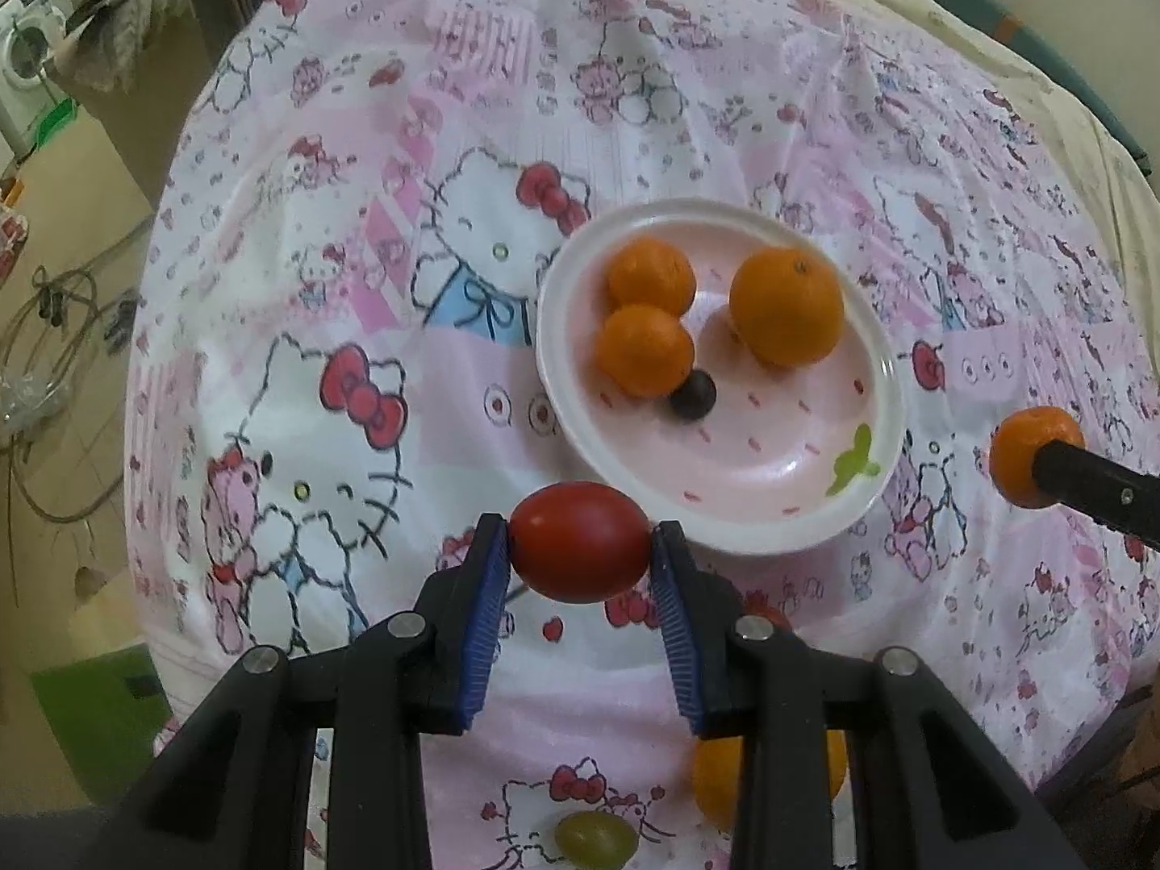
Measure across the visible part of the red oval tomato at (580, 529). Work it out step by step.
Actual span ~ 3.1 cm
Edge pixels: (580, 480), (580, 604)
Span in the image = 604 - 480 = 124 px
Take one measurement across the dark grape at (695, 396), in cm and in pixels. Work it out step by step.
Actual span ~ 2.4 cm
Edge pixels: (678, 417), (712, 378)
Span in the image = sqrt((712 - 678)**2 + (417 - 378)**2) = 52 px
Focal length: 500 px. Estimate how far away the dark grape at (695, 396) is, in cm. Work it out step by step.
Depth = focal length * actual span / span in the image = 500 * 2.4 / 52 = 23.1 cm
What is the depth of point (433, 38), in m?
0.289
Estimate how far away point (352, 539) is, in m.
0.174
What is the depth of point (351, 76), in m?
0.268
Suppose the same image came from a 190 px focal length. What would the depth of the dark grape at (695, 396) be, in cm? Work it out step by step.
Depth = focal length * actual span / span in the image = 190 * 2.4 / 52 = 8.8 cm
